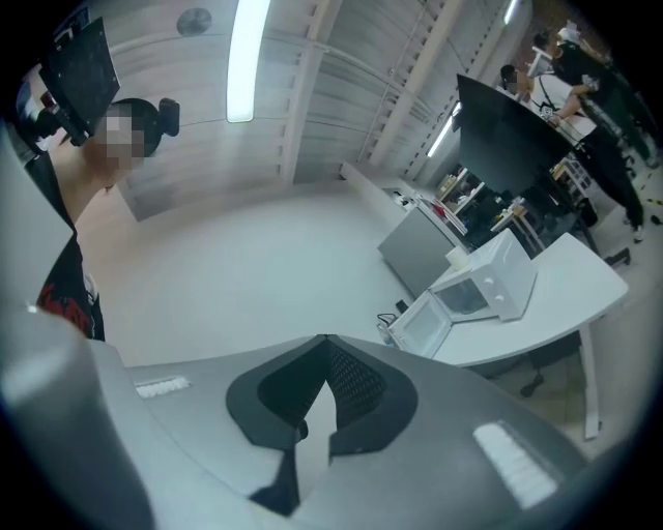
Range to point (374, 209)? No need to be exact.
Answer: Roughly 79 inches.
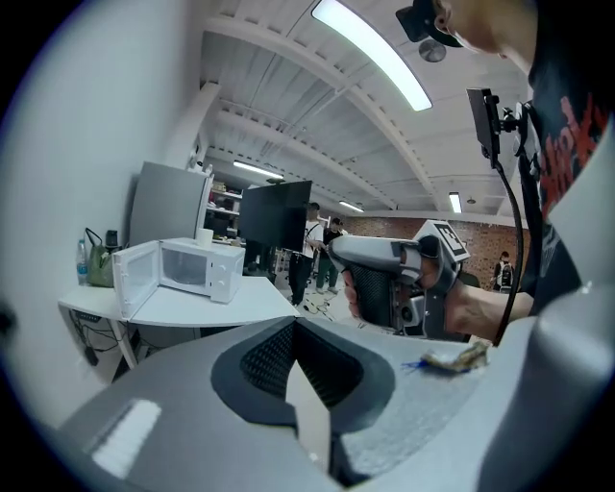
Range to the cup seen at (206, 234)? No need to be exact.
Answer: Roughly 27 inches.
